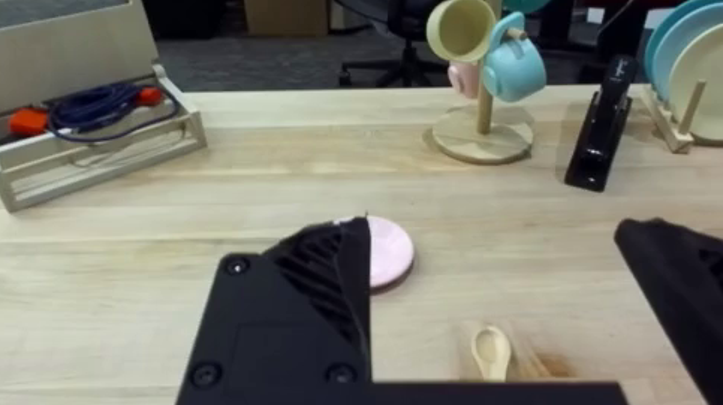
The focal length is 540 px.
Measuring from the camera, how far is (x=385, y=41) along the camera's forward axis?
9.854ft

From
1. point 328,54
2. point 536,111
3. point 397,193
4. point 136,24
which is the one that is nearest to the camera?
point 397,193

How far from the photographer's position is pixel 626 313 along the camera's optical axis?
1.221 ft

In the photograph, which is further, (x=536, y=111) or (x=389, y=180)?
(x=536, y=111)

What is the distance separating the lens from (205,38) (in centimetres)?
310.1

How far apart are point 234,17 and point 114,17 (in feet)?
9.93

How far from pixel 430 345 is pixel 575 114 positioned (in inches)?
14.20

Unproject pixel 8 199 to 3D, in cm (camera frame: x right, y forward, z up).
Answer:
(-30.2, 47.2, 0.3)

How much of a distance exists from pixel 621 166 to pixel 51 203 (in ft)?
1.72

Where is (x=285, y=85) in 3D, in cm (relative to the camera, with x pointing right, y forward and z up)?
(-36.2, 258.8, 55.6)

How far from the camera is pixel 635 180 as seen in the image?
1.627 feet

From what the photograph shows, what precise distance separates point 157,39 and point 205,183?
2917 millimetres

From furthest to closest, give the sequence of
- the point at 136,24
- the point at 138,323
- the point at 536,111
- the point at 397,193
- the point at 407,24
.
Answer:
the point at 407,24, the point at 536,111, the point at 136,24, the point at 397,193, the point at 138,323

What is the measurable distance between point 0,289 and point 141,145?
181mm

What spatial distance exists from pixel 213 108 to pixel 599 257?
0.43 meters

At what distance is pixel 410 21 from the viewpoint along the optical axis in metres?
1.98

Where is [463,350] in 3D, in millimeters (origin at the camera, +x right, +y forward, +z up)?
(66, 352, -95)

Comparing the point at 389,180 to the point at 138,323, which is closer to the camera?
the point at 138,323

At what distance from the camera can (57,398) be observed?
0.33m

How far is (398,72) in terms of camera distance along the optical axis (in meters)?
2.42

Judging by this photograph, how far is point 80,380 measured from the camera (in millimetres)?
342

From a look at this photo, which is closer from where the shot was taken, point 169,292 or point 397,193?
point 169,292

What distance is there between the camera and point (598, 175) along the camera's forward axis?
1.566 feet
